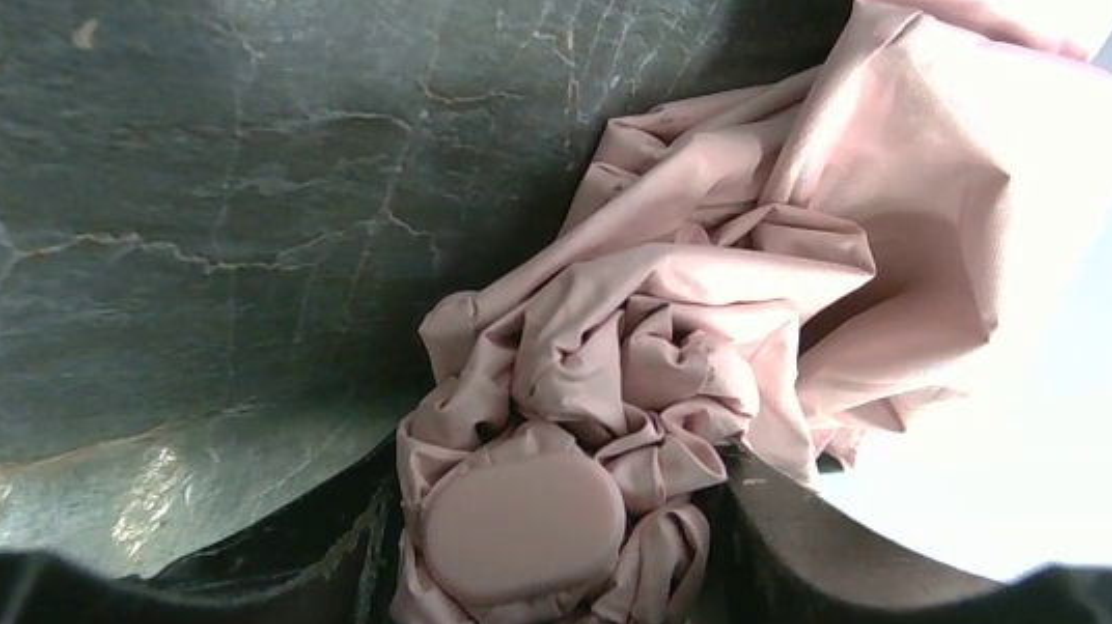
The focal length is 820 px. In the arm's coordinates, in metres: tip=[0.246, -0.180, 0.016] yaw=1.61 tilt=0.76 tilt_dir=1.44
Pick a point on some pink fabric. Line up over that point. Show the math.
Pink fabric: at (795, 264)
Going straight down, the gripper lands at: (504, 353)
Error right in the image ≈ 0.029 m
Error up in the image ≈ 0.037 m
Image right, in the arm's axes = (cos(yaw), sin(yaw)) = (cos(1.61), sin(1.61)) = (-0.039, 0.999)
Image up, in the arm's axes = (-sin(yaw), cos(yaw)) = (-0.999, -0.039)
Move = error right * image right + error up * image up = 0.029 * (-0.039, 0.999) + 0.037 * (-0.999, -0.039) = (-0.038, 0.028) m
New position = tip + move = (0.246, -0.180) + (-0.038, 0.028) = (0.208, -0.152) m
Distance to move = sqrt((-0.038)^2 + 0.028^2) = 0.047 m
Lined up to begin with (within 0.02 m)? 0.047 >= 0.02, so no
